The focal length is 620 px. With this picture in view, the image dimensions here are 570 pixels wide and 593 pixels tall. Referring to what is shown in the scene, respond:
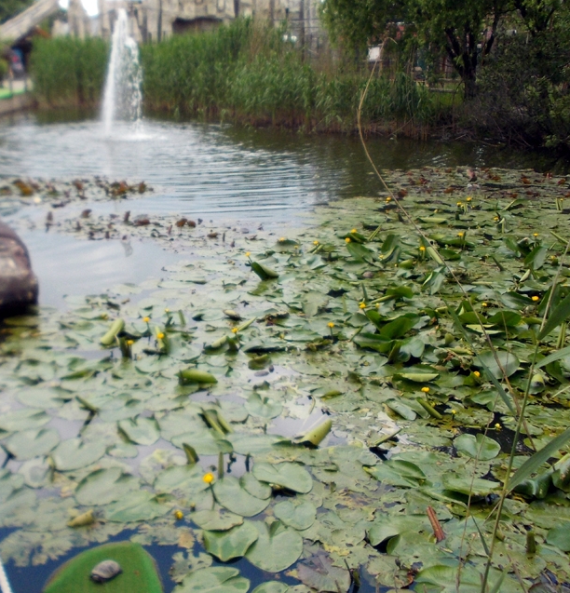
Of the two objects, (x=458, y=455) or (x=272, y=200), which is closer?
(x=458, y=455)

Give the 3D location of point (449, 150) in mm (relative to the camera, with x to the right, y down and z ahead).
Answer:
(2216, -1971, 8280)

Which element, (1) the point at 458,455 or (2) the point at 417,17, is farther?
(2) the point at 417,17

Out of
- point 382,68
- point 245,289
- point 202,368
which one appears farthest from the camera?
point 382,68

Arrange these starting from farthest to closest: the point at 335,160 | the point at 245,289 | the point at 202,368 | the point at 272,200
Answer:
the point at 335,160
the point at 272,200
the point at 245,289
the point at 202,368

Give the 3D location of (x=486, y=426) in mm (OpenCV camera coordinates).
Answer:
(636, 410, 1967)

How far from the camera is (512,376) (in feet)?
7.80

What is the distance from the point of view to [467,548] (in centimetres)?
156

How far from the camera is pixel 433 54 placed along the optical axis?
909cm

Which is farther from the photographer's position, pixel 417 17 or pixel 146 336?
pixel 417 17

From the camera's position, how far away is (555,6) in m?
7.32

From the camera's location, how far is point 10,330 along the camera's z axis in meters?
2.78

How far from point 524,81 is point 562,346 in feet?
20.8

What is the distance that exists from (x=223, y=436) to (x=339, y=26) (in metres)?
9.02

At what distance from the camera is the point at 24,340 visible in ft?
8.83

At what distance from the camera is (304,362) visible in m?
2.54

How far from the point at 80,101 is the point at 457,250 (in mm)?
3859

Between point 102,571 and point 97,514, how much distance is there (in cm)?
22

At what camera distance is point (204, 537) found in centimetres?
163

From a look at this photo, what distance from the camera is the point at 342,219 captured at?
474 centimetres

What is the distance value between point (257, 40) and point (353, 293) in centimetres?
920

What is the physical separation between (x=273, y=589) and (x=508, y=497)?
2.41ft

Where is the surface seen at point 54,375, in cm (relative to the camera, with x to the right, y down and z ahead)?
(-87, 30, 240)
